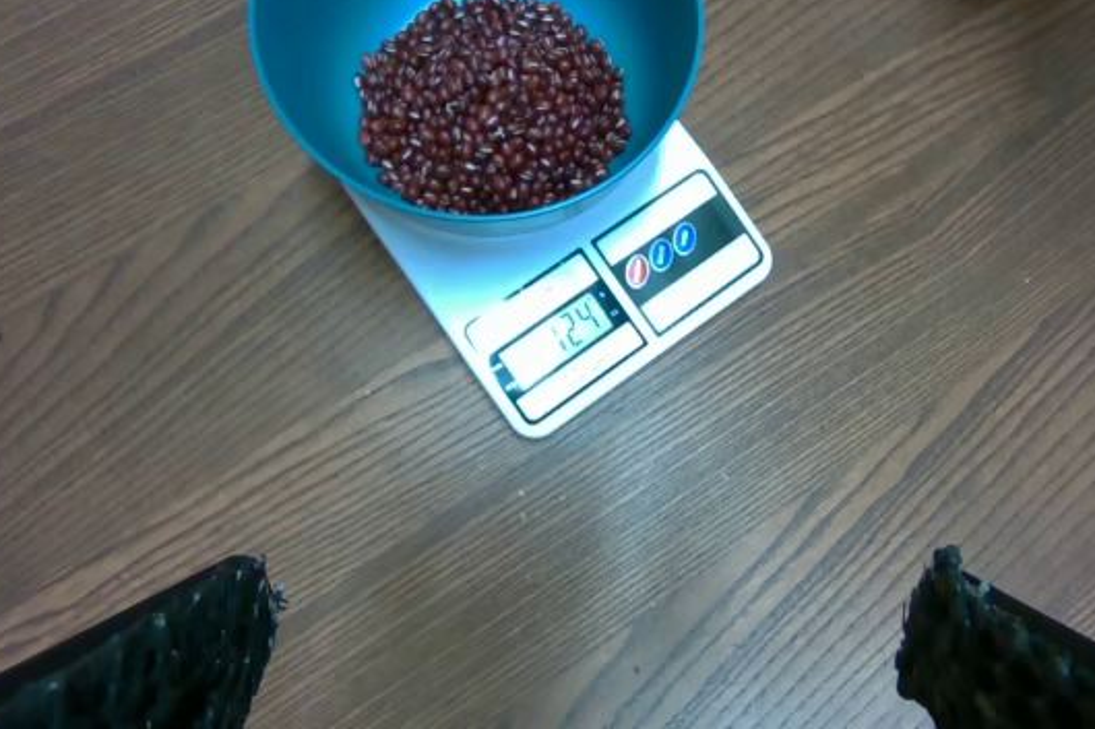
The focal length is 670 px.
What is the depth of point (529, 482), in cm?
31.9
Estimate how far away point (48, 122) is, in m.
0.333
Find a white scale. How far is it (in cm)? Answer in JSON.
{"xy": [589, 314], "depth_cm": 31.6}
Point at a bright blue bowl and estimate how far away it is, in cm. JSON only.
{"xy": [474, 100], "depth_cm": 28.9}
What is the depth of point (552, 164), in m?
0.287
